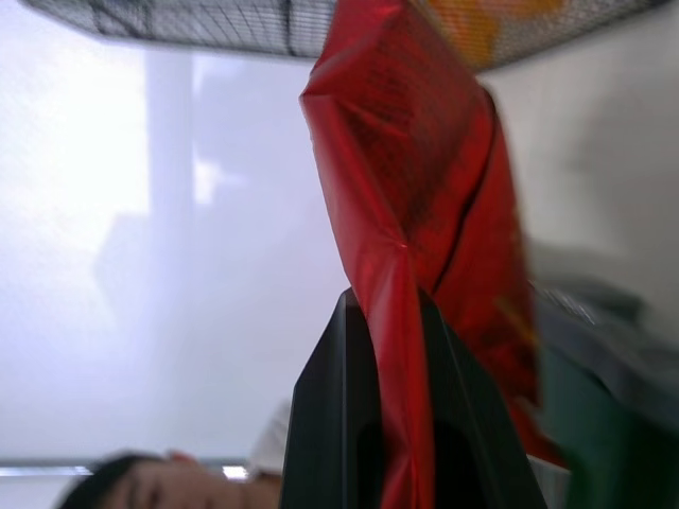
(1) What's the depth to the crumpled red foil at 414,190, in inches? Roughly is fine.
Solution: 4 in
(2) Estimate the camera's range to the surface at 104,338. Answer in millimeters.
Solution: 832 mm
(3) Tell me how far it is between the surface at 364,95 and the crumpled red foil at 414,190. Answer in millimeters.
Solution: 24 mm
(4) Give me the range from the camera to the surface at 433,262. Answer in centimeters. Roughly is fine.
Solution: 10 cm
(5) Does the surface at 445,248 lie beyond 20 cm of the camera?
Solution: nope
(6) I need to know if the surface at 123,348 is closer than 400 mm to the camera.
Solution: nope
